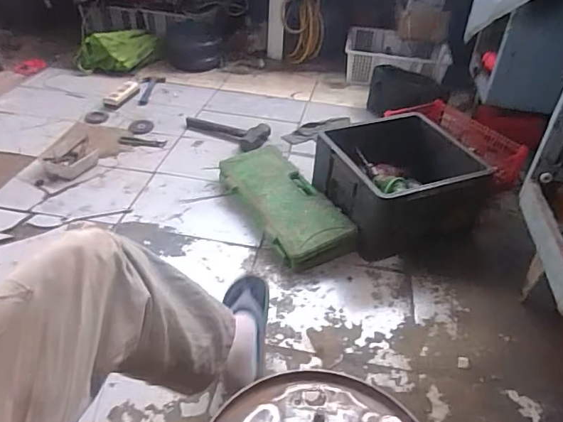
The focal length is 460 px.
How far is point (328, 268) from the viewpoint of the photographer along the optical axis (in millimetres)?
1202

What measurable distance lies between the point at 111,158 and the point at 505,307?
1.278 m

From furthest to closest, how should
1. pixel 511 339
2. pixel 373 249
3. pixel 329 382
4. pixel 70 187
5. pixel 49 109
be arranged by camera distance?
pixel 49 109 → pixel 70 187 → pixel 373 249 → pixel 511 339 → pixel 329 382

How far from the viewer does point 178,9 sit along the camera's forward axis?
244.6 cm

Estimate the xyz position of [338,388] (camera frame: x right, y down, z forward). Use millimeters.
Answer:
(79, 247, 648)

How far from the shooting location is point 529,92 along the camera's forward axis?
1.627m

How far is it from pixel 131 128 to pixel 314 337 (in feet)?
3.667

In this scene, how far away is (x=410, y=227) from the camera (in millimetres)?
1252

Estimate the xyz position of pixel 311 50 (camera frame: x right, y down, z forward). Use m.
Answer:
(0.153, -0.829, 2.389)

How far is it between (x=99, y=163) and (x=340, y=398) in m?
1.209

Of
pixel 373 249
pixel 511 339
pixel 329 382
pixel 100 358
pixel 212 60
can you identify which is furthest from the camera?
pixel 212 60

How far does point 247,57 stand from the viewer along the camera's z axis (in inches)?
93.86

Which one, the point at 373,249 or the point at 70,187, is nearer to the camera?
the point at 373,249

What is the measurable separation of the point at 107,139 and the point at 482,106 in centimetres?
142.9

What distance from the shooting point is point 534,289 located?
112.8 centimetres

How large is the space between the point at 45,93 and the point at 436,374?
180.7cm

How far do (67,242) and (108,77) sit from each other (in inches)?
69.10

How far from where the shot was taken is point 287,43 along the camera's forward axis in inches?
93.72

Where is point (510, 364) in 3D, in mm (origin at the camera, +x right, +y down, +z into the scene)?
(496, 334, 1005)

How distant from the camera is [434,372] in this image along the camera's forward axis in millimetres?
983

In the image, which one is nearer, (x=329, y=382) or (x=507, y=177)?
(x=329, y=382)

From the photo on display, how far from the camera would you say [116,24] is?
8.306ft
